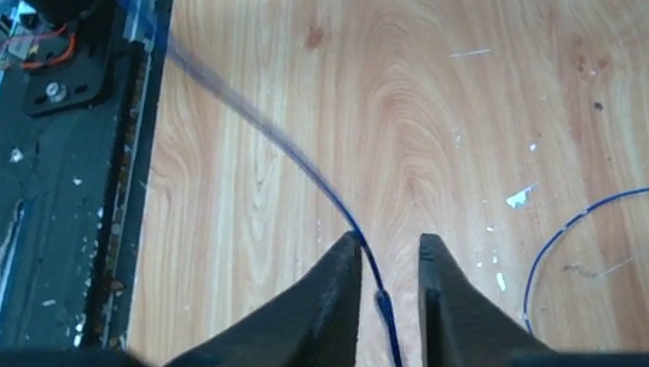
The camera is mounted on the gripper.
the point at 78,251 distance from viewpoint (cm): 40.5
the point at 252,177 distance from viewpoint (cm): 36.9
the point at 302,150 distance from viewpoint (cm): 36.1
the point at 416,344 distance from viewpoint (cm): 28.6
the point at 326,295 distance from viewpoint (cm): 10.3
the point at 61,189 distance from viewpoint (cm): 43.1
